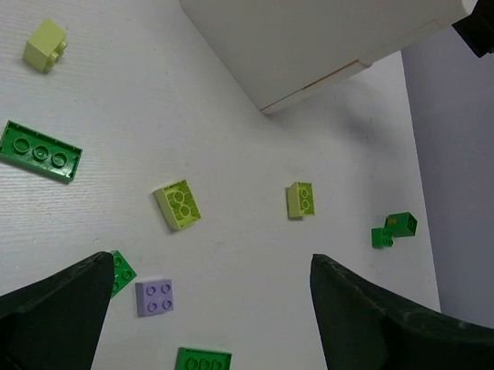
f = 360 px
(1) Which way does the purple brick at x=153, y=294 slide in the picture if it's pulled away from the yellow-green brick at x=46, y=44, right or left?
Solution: right
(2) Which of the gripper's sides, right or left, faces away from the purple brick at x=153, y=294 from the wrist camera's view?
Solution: right
